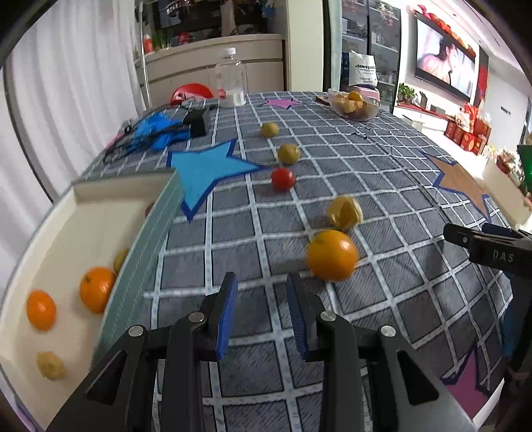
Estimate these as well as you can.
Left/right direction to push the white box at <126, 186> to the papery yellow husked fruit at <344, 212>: right.
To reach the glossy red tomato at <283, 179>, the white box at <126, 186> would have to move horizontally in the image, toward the right.
